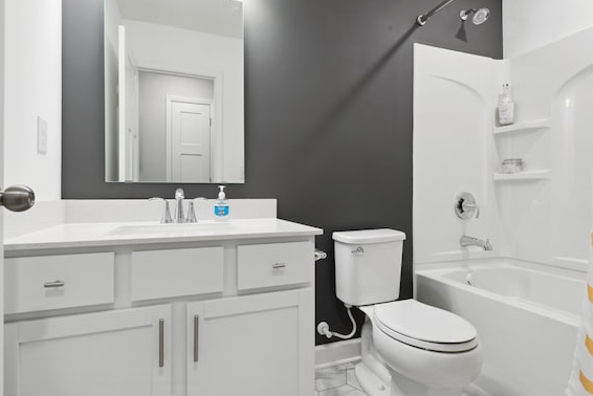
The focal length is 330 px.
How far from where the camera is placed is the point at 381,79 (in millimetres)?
2006

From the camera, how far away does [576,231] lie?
1.93 metres

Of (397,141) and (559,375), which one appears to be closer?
(559,375)

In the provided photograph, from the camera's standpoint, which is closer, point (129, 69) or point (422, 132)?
point (129, 69)

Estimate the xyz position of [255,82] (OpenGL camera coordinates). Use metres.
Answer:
(-0.22, 0.61, -1.72)

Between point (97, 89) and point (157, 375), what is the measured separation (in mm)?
1226

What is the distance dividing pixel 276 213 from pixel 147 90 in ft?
2.83

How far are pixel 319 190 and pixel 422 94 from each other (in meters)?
0.95

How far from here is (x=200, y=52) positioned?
5.30ft

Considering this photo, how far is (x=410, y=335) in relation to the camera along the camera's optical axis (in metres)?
1.24

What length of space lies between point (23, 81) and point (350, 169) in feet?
4.96

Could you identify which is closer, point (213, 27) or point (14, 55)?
point (14, 55)

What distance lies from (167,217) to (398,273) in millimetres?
1220

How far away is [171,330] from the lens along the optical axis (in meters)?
1.06

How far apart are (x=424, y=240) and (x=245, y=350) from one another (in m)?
1.41

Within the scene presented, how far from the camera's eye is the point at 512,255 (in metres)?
2.27

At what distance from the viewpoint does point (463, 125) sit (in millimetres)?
2217

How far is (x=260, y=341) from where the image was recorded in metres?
1.17

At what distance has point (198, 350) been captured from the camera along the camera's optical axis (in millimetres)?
1084

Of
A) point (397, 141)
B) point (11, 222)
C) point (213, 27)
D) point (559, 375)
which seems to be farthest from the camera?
point (397, 141)

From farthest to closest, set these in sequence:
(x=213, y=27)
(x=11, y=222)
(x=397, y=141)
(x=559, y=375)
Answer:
(x=397, y=141), (x=213, y=27), (x=559, y=375), (x=11, y=222)

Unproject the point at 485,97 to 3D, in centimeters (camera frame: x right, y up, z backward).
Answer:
(131, 69, -228)

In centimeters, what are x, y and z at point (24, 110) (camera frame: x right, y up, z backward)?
(-91, 29, -108)
